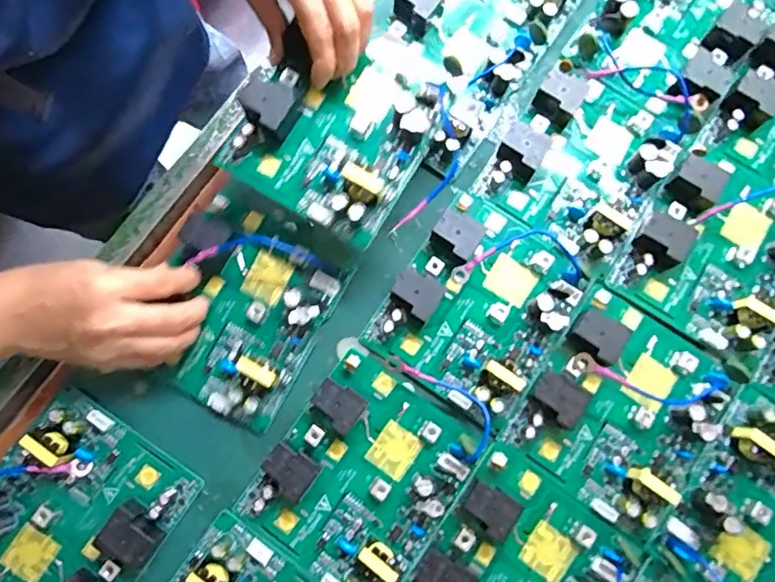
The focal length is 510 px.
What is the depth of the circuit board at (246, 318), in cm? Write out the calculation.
Edge pixels: (291, 222), (193, 398)
True size ≈ 13.6 cm
Apparent size = √((291 - 193)² + (398 - 222)²) = 201 px
Depth = focal length · true size / apparent size = 510 · 13.6 / 201 = 34.5 cm
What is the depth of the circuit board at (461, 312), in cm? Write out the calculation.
Edge pixels: (547, 227), (447, 381)
True size ≈ 12.4 cm
Apparent size = √((547 - 447)² + (381 - 227)²) = 184 px
Depth = focal length · true size / apparent size = 510 · 12.4 / 184 = 34.4 cm
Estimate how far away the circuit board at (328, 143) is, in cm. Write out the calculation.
Edge pixels: (236, 132), (382, 225)
True size ≈ 10.9 cm
Apparent size = √((382 - 236)² + (225 - 132)²) = 173 px
Depth = focal length · true size / apparent size = 510 · 10.9 / 173 = 32.1 cm
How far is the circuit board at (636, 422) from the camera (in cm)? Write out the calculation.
Edge pixels: (683, 338), (578, 501)
True size ≈ 12.6 cm
Apparent size = √((683 - 578)² + (501 - 338)²) = 194 px
Depth = focal length · true size / apparent size = 510 · 12.6 / 194 = 33.1 cm
